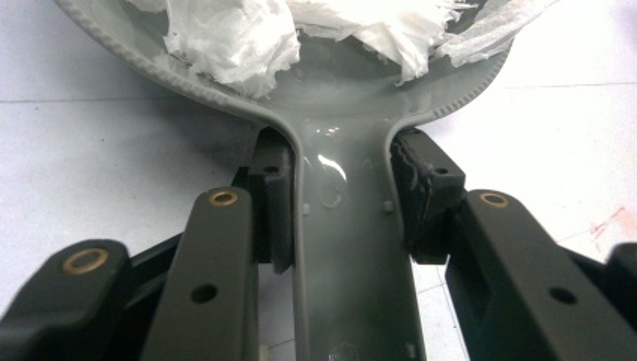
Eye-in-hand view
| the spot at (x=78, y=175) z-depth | 10.1 cm |
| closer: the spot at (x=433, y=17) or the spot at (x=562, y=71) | The spot at (x=433, y=17) |
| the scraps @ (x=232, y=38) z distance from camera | 9.0 cm |
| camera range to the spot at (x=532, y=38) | 22.2 cm |
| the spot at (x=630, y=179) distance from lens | 21.0 cm |
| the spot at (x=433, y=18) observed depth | 10.3 cm |
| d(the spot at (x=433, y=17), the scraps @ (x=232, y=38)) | 6.3 cm |
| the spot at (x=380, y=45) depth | 10.6 cm |
